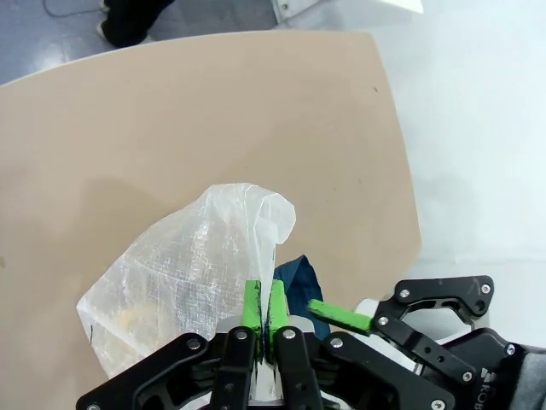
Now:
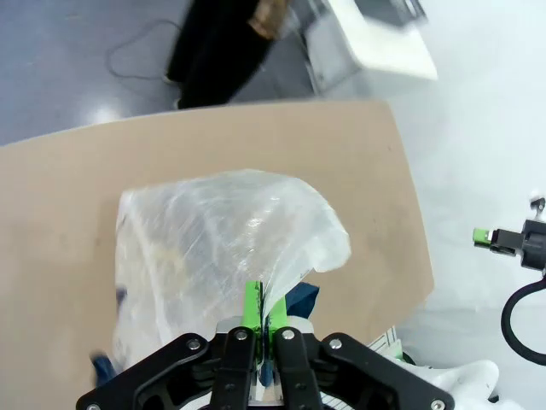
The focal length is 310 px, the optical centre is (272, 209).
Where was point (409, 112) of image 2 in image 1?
[389, 46]
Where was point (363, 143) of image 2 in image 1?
[345, 82]
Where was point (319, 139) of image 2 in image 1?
[291, 78]
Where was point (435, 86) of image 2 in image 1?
[420, 20]
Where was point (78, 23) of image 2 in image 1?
out of view
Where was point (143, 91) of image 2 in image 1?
[83, 31]
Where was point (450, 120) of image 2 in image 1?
[436, 58]
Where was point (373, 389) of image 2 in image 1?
on the gripper
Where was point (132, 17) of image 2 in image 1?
out of view
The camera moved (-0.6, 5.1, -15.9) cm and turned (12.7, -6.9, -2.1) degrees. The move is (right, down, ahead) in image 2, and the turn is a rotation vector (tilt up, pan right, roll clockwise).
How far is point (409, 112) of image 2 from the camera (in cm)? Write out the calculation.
In image 1: (389, 46)
Lens distortion: too large to triangulate
Depth: about 130.0 cm
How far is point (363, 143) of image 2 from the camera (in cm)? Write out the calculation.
In image 1: (345, 82)
Lens distortion: too large to triangulate
Depth: about 74.7 cm
